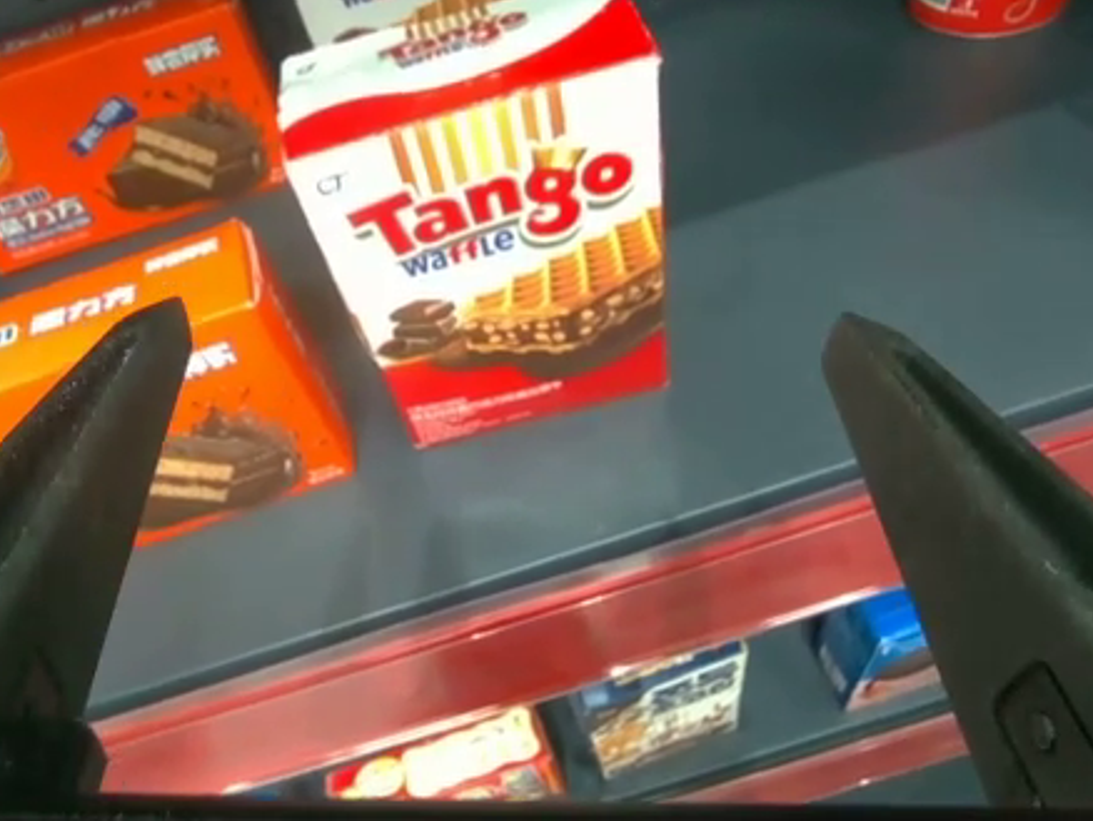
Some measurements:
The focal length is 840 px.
the white-and-red wafer box at column 467, row 121, width
[a] 6 cm
[b] 10 cm
b
